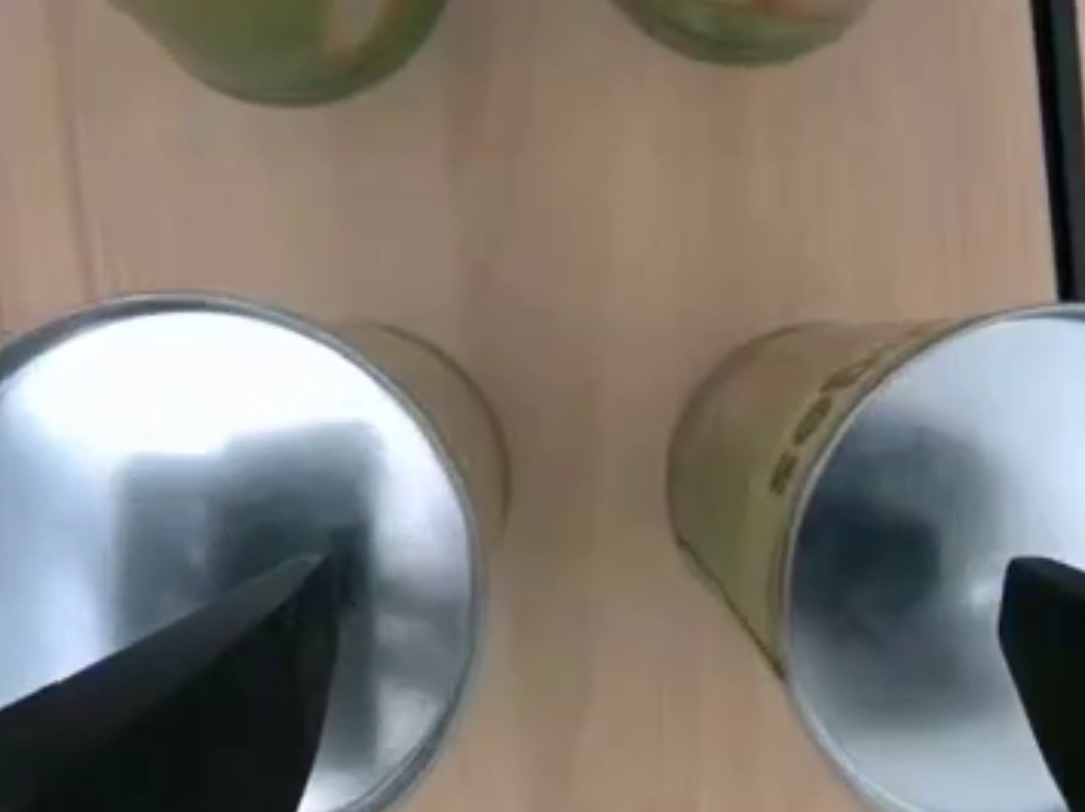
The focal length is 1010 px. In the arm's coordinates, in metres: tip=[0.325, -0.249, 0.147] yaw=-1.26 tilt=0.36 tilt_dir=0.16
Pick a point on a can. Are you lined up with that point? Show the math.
Can: at (191, 436)
Spot straight below the gripper: (614, 510)
Error right in the picture ≈ -0.054 m
Error up in the picture ≈ 0.017 m
Picture right, in the arm's axes = (cos(yaw), sin(yaw)) = (cos(-1.26), sin(-1.26)) = (0.306, -0.952)
Picture up, in the arm's axes = (-sin(yaw), cos(yaw)) = (0.952, 0.306)
Move = error right × picture right + error up × picture up = -0.054 × (0.306, -0.952) + 0.017 × (0.952, 0.306) = (0.000, 0.057) m
Target = tip + move = (0.325, -0.249) + (0.000, 0.057) = (0.325, -0.192) m
Length of the move = √(0.000² + 0.057²) = 0.057 m
Lined up (within 0.02 m)? 0.057 ≥ 0.02, so no
